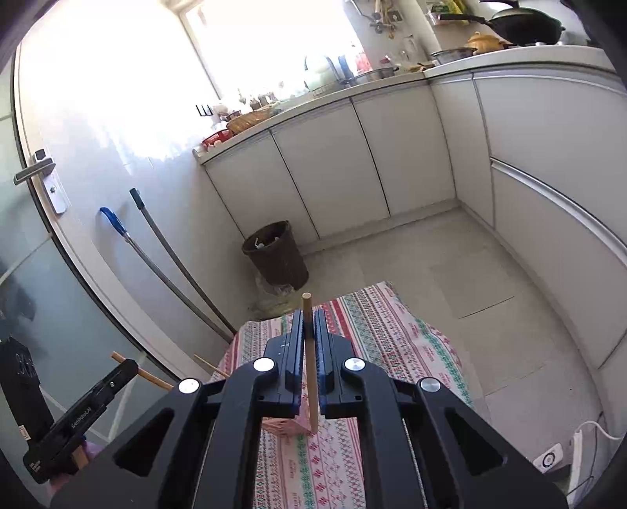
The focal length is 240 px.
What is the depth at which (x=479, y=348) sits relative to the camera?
0.554m

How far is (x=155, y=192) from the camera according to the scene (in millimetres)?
750

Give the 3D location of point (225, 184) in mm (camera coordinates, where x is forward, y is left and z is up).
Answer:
(1144, 428, 383)

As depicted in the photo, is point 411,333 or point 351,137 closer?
point 411,333

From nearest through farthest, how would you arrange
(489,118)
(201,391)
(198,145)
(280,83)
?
1. (201,391)
2. (489,118)
3. (198,145)
4. (280,83)

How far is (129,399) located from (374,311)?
602 mm

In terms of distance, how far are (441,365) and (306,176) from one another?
97.8cm

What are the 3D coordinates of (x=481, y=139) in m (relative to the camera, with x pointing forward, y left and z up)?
(0.626, -0.623, 0.433)

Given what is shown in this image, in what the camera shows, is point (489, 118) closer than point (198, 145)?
Yes

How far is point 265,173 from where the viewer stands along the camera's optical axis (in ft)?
3.618

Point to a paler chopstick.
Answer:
(310, 372)

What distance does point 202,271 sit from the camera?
0.918m

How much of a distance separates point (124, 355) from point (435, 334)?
68.6 centimetres

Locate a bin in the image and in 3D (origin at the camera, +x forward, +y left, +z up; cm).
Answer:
(276, 259), at (105.4, 14.2, 0.0)

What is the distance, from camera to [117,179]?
574 mm

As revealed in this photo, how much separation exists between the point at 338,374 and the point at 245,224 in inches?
49.82

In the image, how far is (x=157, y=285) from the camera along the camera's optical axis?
26.20 inches

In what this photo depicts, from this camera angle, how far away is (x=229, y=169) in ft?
3.603

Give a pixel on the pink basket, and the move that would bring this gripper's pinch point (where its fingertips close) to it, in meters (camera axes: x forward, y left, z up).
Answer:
[290, 427], offset (0.210, 0.033, -0.251)

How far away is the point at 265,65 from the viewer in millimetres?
1263
